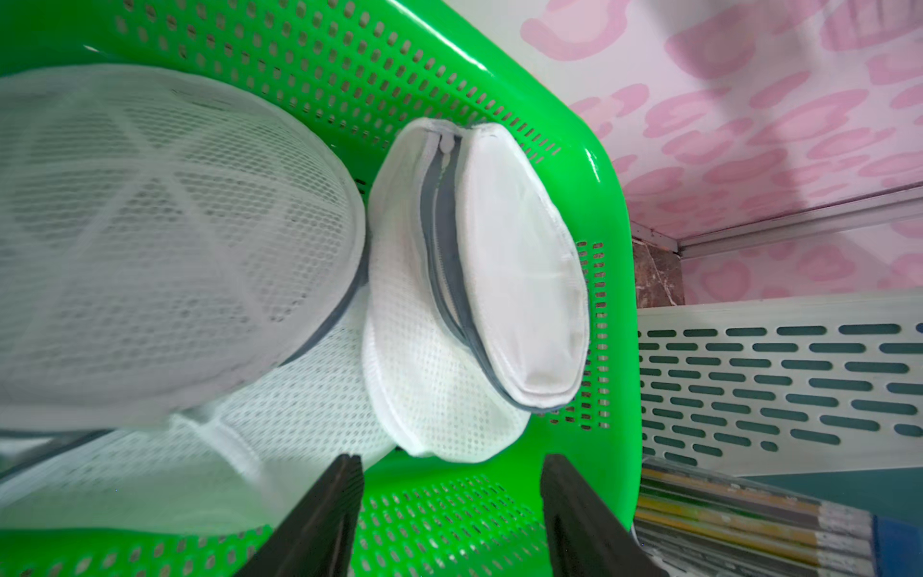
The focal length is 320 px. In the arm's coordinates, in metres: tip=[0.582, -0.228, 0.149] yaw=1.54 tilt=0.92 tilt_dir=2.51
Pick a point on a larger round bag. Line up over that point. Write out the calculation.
Larger round bag: at (165, 240)
Going straight down, the gripper lands at: (356, 434)
Error right in the image ≈ -0.080 m
Error up in the image ≈ 0.069 m
Image right, in the arm's axes = (cos(yaw), sin(yaw)) = (cos(1.54), sin(1.54)) = (0.031, 1.000)
Image up, in the arm's axes = (-sin(yaw), cos(yaw)) = (-1.000, 0.031)
Move = error right · image right + error up · image up = -0.080 · (0.031, 1.000) + 0.069 · (-1.000, 0.031) = (-0.071, -0.078) m
New position = tip + move = (0.582, -0.228) + (-0.071, -0.078) = (0.511, -0.306) m
Length of the move = √((-0.071)² + (-0.078)²) = 0.105 m
Lined up before moving (within 0.02 m)? 0.105 ≥ 0.02, so no
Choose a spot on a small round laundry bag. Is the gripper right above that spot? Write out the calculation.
Small round laundry bag: at (519, 280)
Going straight down, the gripper lands at: (356, 434)
Error right in the image ≈ 0.074 m
Error up in the image ≈ 0.075 m
Image right, in the arm's axes = (cos(yaw), sin(yaw)) = (cos(1.54), sin(1.54)) = (0.031, 1.000)
Image up, in the arm's axes = (-sin(yaw), cos(yaw)) = (-1.000, 0.031)
Move = error right · image right + error up · image up = 0.074 · (0.031, 1.000) + 0.075 · (-1.000, 0.031) = (-0.073, 0.076) m
New position = tip + move = (0.582, -0.228) + (-0.073, 0.076) = (0.509, -0.152) m
Length of the move = √((-0.073)² + 0.076²) = 0.105 m
Lined up (within 0.02 m)? 0.105 ≥ 0.02, so no
